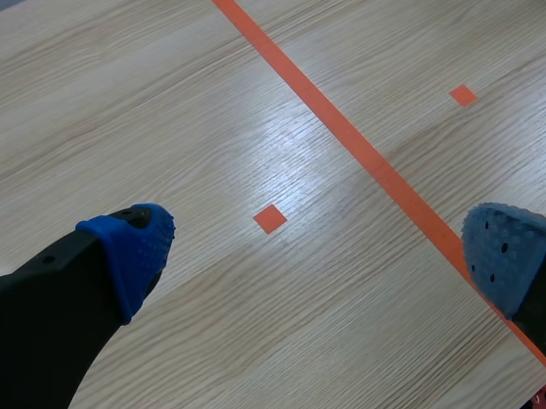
[request] Depth to the point at x=247, y=262, please.
A: 15.8 centimetres
B: 30.1 centimetres
[reply] B
[request] The point at x=220, y=104 is how far from the camera?
A: 51.6 centimetres
B: 73.6 centimetres
C: 36.1 centimetres
D: 105.0 centimetres
[reply] C
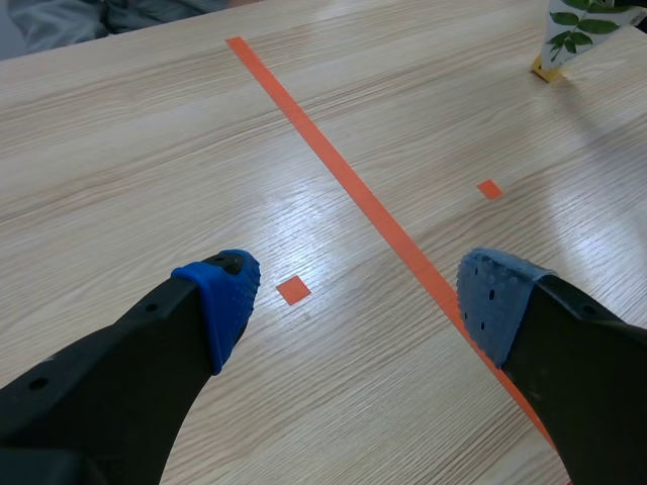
[request] Depth to the point at x=134, y=220, please.
A: 92.0 centimetres
B: 55.3 centimetres
C: 20.0 centimetres
D: 33.3 centimetres
[reply] D
[request] The point at x=335, y=307 is how far from the camera?
A: 15.7 centimetres
B: 30.4 centimetres
[reply] B
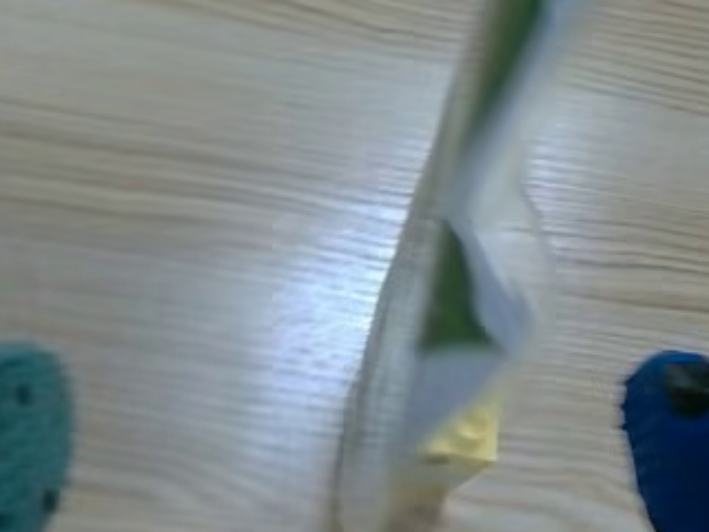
[request] Depth to the point at x=517, y=424, please.
A: 28.2 centimetres
B: 41.6 centimetres
[reply] A
[request] The point at x=216, y=377 is how far from the camera?
A: 41.7 centimetres
B: 27.4 centimetres
C: 18.0 centimetres
D: 11.8 centimetres
[reply] B
